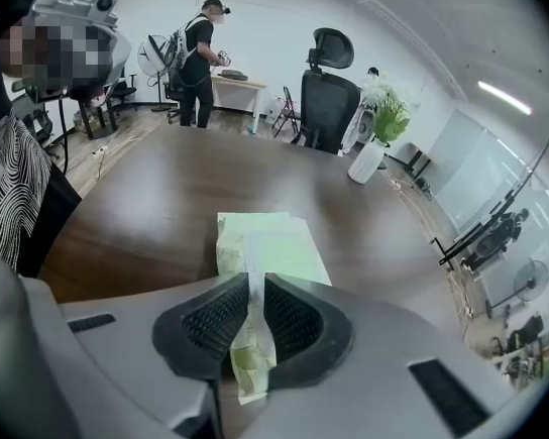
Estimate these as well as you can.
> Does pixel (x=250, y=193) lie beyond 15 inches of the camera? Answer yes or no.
no
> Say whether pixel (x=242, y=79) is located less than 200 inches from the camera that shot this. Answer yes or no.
yes
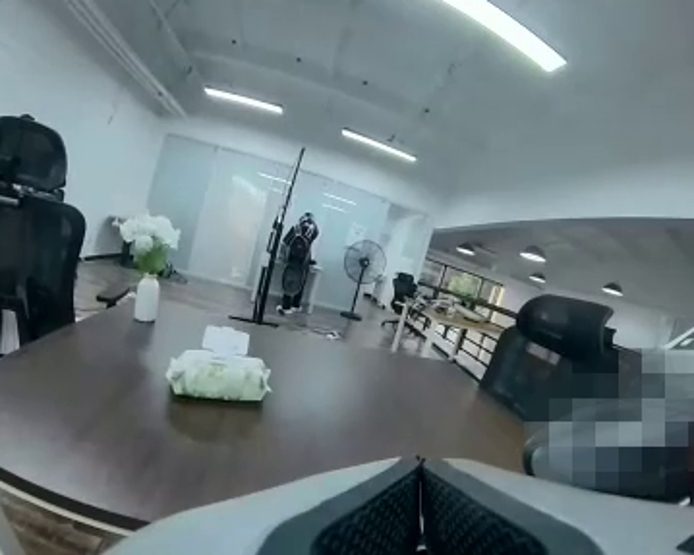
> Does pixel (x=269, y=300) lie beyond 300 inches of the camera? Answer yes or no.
no
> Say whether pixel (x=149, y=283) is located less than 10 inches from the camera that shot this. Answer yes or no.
no
